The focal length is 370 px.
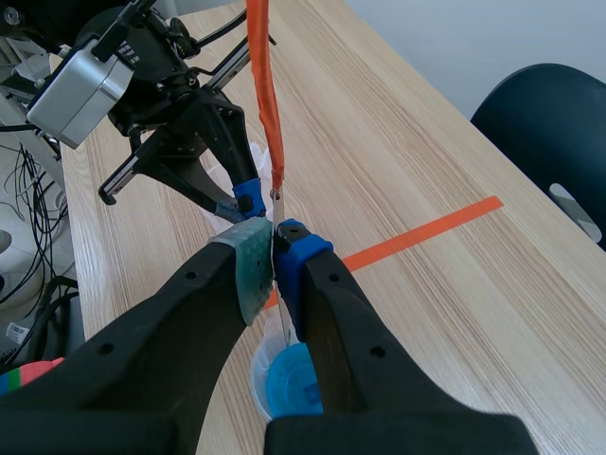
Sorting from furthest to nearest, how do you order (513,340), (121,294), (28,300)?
(28,300) > (121,294) > (513,340)

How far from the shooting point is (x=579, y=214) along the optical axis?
1.835ft

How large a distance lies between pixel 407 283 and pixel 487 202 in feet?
0.554

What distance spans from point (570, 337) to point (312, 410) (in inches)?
11.31

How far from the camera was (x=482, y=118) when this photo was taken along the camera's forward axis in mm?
621

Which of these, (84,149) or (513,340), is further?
(84,149)

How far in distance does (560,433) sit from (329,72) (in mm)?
595

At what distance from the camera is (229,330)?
0.101 m

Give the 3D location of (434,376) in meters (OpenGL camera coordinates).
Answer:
(0.128, -0.155, -0.377)

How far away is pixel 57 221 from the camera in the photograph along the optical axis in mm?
1299

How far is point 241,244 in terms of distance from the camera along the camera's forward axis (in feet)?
0.342

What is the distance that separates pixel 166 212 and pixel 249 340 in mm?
213

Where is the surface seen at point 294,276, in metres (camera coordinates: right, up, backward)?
(-0.004, -0.014, -0.105)

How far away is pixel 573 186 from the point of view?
1.777 feet

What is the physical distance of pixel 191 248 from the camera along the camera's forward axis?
46.6 centimetres

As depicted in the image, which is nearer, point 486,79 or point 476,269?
point 476,269

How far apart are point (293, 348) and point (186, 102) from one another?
0.794 ft

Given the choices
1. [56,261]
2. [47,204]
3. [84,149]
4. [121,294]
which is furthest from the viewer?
[47,204]

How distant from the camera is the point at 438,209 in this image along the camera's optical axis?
1.606 ft

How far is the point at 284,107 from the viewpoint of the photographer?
605 millimetres

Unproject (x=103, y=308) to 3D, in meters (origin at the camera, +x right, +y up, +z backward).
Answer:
(-0.238, -0.096, -0.426)

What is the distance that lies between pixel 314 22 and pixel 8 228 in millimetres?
1278
